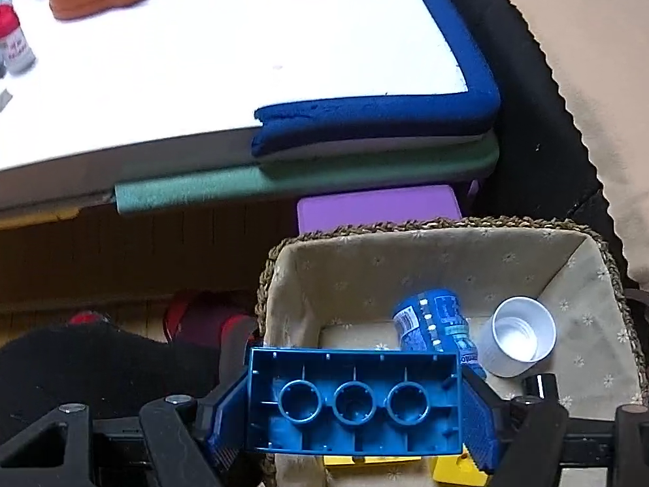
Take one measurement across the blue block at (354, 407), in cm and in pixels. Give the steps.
Real size ≈ 2.8 cm
Edges: (353, 455), (356, 351)
Apparent size = √((356 - 353)² + (455 - 351)²) = 104 px
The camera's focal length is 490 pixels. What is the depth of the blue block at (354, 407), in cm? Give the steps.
Distance from the camera = focal length · real size / apparent size = 490 · 2.8 / 104 = 13.2 cm
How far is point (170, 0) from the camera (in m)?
0.48
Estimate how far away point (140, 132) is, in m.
0.38
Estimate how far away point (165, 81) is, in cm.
40.9
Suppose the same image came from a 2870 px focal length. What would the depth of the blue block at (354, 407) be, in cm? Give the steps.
Distance from the camera = focal length · real size / apparent size = 2870 · 2.8 / 104 = 77.3 cm
